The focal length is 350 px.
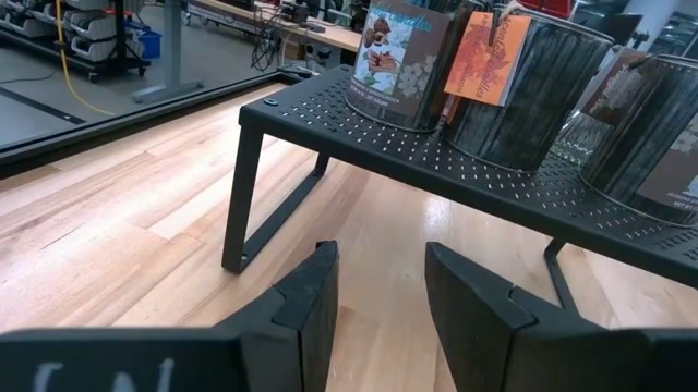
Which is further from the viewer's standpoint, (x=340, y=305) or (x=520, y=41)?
(x=340, y=305)

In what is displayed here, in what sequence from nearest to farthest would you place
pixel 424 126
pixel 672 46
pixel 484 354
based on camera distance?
pixel 484 354, pixel 424 126, pixel 672 46

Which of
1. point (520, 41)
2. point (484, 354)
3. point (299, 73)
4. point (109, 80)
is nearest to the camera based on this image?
point (484, 354)

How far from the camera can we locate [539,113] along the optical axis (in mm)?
213

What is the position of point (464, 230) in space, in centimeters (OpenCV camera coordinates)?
(12.9, 3.5, 40.6)

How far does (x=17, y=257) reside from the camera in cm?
23.2

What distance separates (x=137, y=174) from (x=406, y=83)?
27.1 cm

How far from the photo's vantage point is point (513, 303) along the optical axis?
66mm

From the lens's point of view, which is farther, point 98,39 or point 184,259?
point 98,39

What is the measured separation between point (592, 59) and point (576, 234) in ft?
0.334

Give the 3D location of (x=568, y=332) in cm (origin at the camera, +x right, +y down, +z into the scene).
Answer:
(3.4, 2.1, 5.5)

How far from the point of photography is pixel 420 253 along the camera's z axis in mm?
350

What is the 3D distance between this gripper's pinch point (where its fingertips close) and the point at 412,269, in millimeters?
226

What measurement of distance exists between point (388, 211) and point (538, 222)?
22.2 cm

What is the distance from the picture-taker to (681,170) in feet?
0.673

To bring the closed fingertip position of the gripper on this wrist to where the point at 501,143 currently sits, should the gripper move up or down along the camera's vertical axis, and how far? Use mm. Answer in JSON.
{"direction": "up", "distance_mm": 55}

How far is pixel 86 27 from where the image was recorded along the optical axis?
264.3 cm

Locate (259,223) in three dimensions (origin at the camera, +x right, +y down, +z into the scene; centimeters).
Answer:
(-8.6, 2.2, 32.6)

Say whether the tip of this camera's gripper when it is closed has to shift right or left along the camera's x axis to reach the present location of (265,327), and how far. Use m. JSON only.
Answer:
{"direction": "left", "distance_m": 0.024}

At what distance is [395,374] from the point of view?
23.2cm

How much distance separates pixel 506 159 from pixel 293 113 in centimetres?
13.8

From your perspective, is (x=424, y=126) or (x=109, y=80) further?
(x=109, y=80)

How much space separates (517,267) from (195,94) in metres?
0.507

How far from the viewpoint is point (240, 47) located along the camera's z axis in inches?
177.90

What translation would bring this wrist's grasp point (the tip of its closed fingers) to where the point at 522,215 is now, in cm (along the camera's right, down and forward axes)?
(8.1, -1.1, 7.8)

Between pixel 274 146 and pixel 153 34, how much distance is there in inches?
141.96

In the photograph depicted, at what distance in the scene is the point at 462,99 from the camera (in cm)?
22.9
